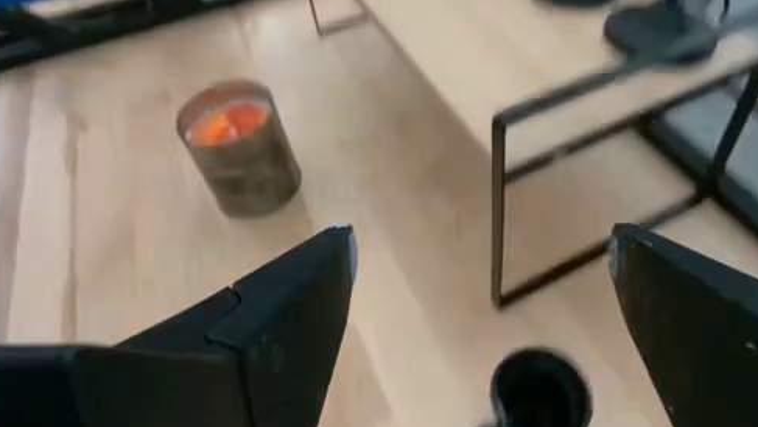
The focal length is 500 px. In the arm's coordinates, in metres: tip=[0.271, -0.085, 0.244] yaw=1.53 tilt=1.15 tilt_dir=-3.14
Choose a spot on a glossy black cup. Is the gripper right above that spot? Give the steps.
Glossy black cup: at (540, 395)
Where the gripper would land: (485, 385)
Gap right in the image ~ 0.019 m
Gap up in the image ~ 0.001 m
Image right, in the arm's axes = (cos(yaw), sin(yaw)) = (cos(1.53), sin(1.53)) = (0.041, 0.999)
Image up, in the arm's axes = (-sin(yaw), cos(yaw)) = (-0.999, 0.041)
Move = gap right * image right + gap up * image up = 0.019 * (0.041, 0.999) + 0.001 * (-0.999, 0.041) = (0.000, 0.019) m
Target = tip + move = (0.271, -0.085) + (0.000, 0.019) = (0.271, -0.066) m
Distance to move = sqrt(0.000**2 + 0.019**2) = 0.019 m
Lined up (within 0.02 m)? 0.019 < 0.02, so yes
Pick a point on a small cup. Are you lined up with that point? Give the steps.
Small cup: at (229, 125)
Where the gripper would land: (485, 385)
Gap right in the image ~ -0.192 m
Gap up in the image ~ 0.241 m
Image right, in the arm's axes = (cos(yaw), sin(yaw)) = (cos(1.53), sin(1.53)) = (0.041, 0.999)
Image up, in the arm's axes = (-sin(yaw), cos(yaw)) = (-0.999, 0.041)
Move = gap right * image right + gap up * image up = -0.192 * (0.041, 0.999) + 0.241 * (-0.999, 0.041) = (-0.249, -0.182) m
Target = tip + move = (0.271, -0.085) + (-0.249, -0.182) = (0.022, -0.267) m
Distance to move = sqrt((-0.249)**2 + (-0.182)**2) = 0.308 m
Lined up (within 0.02 m)? 0.308 >= 0.02, so no
